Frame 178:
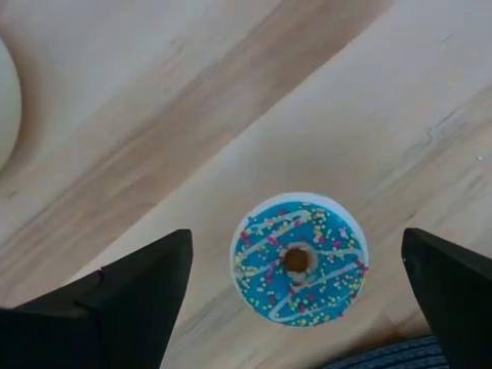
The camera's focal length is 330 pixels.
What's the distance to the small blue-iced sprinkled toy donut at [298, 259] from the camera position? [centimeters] 11.6
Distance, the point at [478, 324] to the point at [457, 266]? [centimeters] 1.3
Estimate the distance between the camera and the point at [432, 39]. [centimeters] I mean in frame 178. 11.9
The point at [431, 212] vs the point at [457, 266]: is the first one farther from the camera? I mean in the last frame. yes
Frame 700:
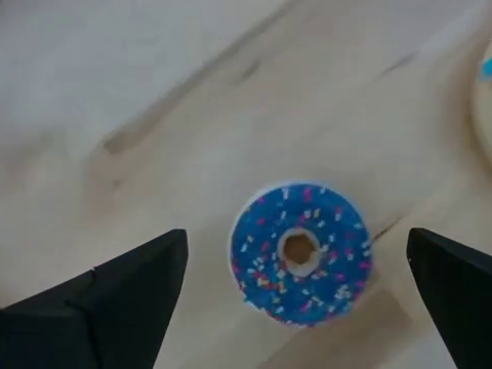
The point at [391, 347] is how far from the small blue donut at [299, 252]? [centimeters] 5.2
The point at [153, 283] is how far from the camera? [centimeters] 8.4
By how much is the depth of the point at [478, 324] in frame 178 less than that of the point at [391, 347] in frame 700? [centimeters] 4.7
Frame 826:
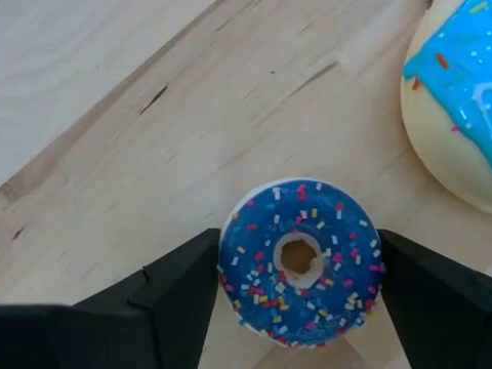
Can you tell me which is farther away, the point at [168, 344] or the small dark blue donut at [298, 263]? small dark blue donut at [298, 263]
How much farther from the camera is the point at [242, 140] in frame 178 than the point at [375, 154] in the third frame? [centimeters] 2.9
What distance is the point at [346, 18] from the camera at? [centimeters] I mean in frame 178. 12.2
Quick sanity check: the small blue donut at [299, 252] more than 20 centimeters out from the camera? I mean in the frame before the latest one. no
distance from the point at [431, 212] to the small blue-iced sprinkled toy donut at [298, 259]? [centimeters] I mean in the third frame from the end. 5.9
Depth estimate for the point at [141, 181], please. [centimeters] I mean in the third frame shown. 11.0
